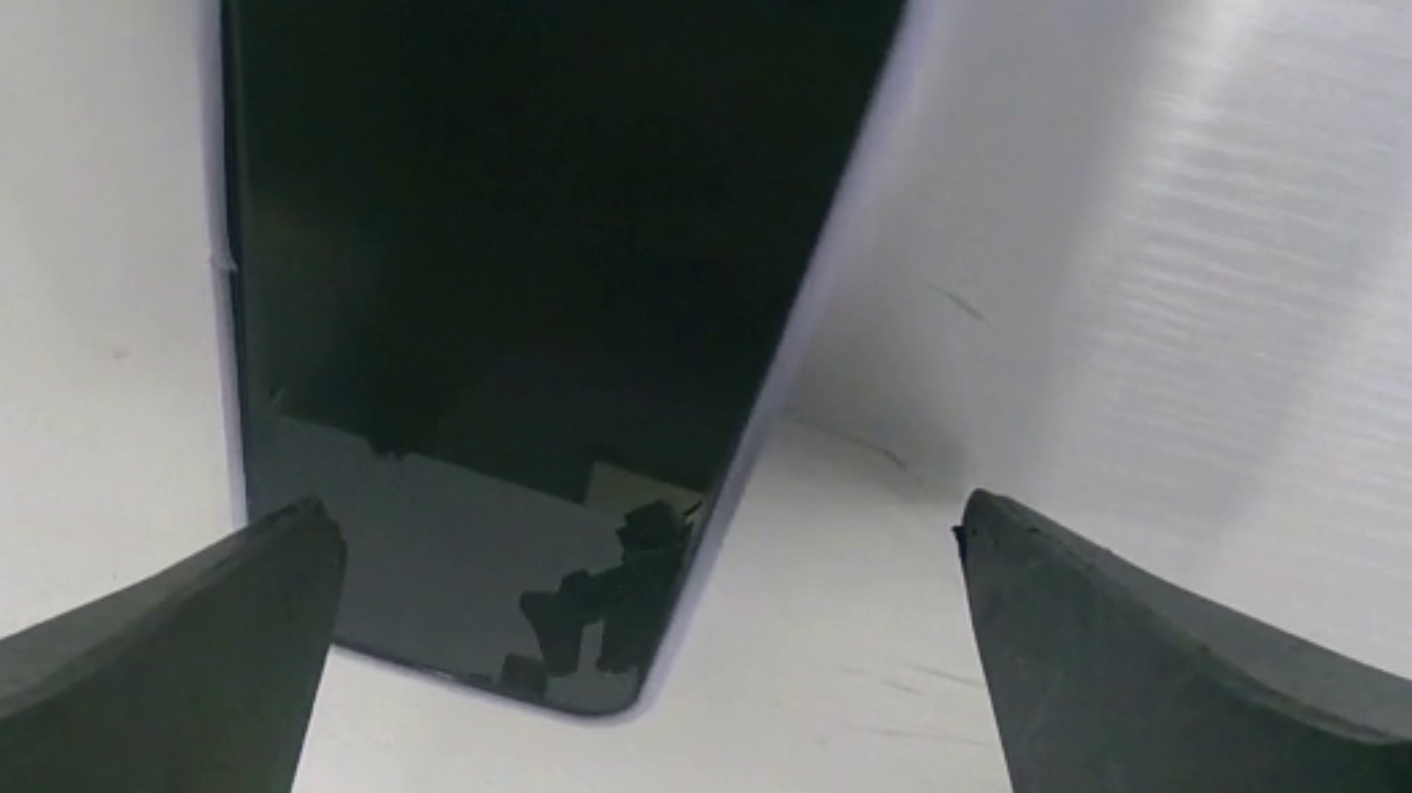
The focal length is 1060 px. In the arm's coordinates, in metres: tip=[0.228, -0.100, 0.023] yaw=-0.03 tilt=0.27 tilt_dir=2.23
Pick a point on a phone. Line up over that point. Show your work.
Phone: pixel (554, 39)
Spot straight below the gripper: (663, 469)
Offset right in the picture ≈ -0.011 m
Offset up in the picture ≈ 0.065 m
Picture right, in the arm's axes = (cos(yaw), sin(yaw)) = (cos(-0.03), sin(-0.03)) = (1.000, -0.030)
Picture up, in the arm's axes = (-sin(yaw), cos(yaw)) = (0.030, 1.000)
Move = offset right × picture right + offset up × picture up = -0.011 × (1.000, -0.030) + 0.065 × (0.030, 1.000) = (-0.009, 0.065) m
New position = tip + move = (0.228, -0.100) + (-0.009, 0.065) = (0.219, -0.035) m
Distance to move = √((-0.009)² + 0.065²) = 0.066 m
Lined up to begin with (within 0.02 m)? 0.066 ≥ 0.02, so no
